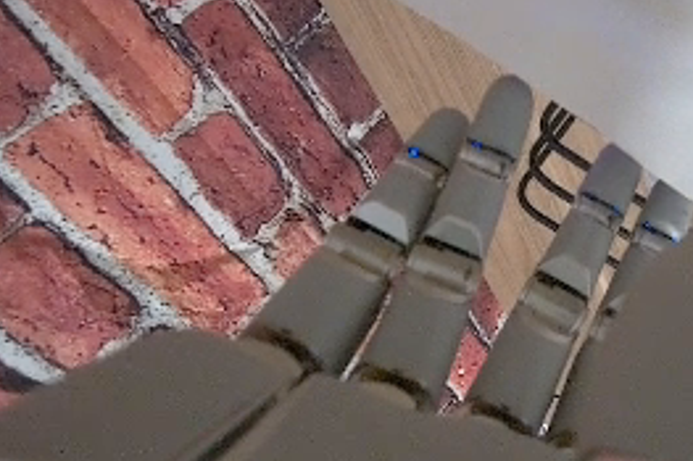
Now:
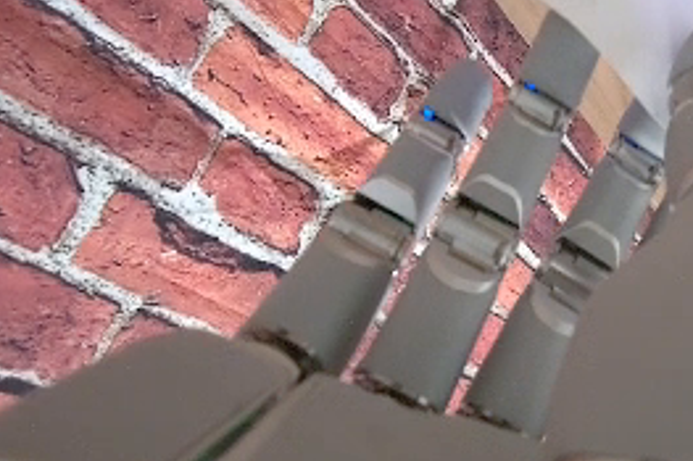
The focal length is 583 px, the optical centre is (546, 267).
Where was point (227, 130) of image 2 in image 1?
[36, 215]
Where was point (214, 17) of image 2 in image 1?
[59, 90]
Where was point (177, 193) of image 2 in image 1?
out of view
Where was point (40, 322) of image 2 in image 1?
out of view
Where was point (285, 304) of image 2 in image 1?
on the gripper
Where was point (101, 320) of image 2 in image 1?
out of view
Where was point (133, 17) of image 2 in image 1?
out of view
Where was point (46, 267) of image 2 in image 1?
out of view
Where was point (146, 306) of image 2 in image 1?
out of view
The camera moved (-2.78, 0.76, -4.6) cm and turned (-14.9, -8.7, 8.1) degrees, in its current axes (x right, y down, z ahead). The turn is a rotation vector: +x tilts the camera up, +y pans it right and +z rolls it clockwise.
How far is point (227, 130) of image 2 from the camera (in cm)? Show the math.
In image 1: (36, 215)
Lens distortion: small, but non-square pixels can throw off triangulation
Estimated depth ≈ 43.6 cm
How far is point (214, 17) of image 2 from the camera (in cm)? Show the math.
In image 1: (59, 90)
Lens distortion: small, but non-square pixels can throw off triangulation
Estimated depth ≈ 42.6 cm
